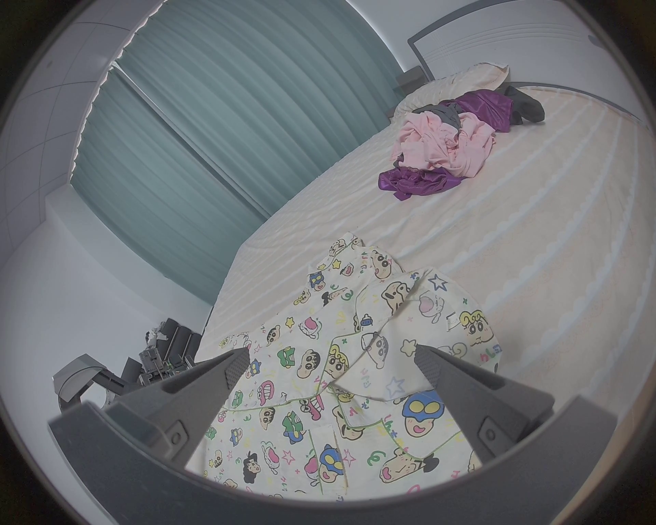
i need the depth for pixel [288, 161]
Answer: approximately 133.3 centimetres
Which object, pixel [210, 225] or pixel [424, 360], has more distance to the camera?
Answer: pixel [210, 225]
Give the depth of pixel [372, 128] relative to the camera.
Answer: approximately 125.0 centimetres
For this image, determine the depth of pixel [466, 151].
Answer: approximately 28.3 centimetres
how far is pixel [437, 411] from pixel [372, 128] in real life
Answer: approximately 172.9 centimetres
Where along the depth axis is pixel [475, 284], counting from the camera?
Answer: approximately 18.6 centimetres
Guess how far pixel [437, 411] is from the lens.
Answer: approximately 11.6 centimetres
